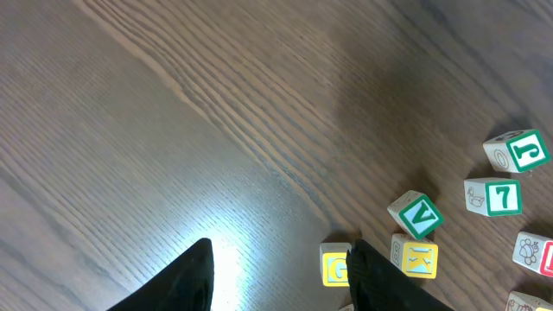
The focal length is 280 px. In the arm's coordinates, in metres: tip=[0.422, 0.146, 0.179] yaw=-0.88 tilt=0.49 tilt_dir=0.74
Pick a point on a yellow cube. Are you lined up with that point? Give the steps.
Yellow cube: at (413, 256)
Where the gripper would land: (282, 195)
Gap right in the picture ~ 0.115 m
Gap up in the picture ~ -0.049 m
Picture right, in the arm's axes = (cos(yaw), sin(yaw)) = (cos(-0.88), sin(-0.88)) = (0.637, -0.771)
Picture up, in the arm's axes = (-sin(yaw), cos(yaw)) = (0.771, 0.637)
Move = gap right * picture right + gap up * picture up = 0.115 * (0.637, -0.771) + (-0.049) * (0.771, 0.637) = (0.035, -0.120) m
New position = tip + move = (0.422, 0.146) + (0.035, -0.120) = (0.457, 0.026) m
Length of the move = sqrt(0.035**2 + (-0.120)**2) = 0.125 m
Lined up (within 0.02 m)? 0.125 >= 0.02, so no
